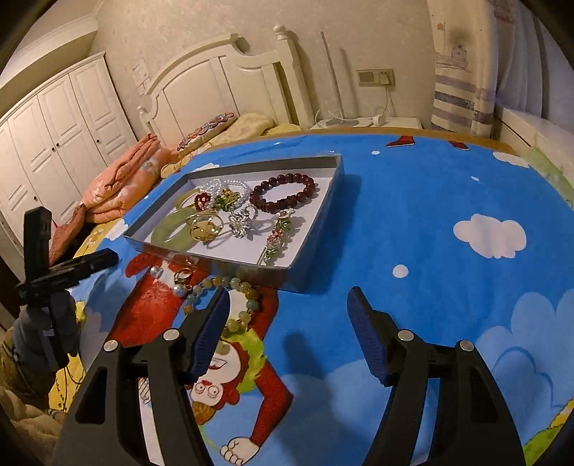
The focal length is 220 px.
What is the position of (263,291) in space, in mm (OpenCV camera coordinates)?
(-21, 44, 178)

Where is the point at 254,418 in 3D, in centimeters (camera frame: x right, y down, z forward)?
(-2.1, 11.4, 10.3)

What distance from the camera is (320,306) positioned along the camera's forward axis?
15.4 cm

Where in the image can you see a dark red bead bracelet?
[283, 190]

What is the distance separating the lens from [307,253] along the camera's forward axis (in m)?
0.17

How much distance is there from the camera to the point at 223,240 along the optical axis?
23.9 centimetres

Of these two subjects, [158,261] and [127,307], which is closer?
[127,307]

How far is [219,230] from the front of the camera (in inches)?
9.89

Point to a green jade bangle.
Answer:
(169, 229)

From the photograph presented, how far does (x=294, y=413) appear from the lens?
10.2cm

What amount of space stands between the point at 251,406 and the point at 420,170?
30.3 centimetres

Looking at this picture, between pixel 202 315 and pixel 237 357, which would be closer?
pixel 202 315

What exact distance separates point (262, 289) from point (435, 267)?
0.467ft

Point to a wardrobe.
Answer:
[54,136]

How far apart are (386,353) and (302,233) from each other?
154 millimetres

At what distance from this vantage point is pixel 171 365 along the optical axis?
5.6 centimetres

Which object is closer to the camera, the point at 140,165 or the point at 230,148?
the point at 230,148

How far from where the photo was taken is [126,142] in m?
1.72

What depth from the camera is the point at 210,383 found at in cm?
12.7

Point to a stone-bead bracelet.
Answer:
(237, 287)

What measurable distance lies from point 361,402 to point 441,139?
388 mm

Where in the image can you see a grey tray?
(309, 222)
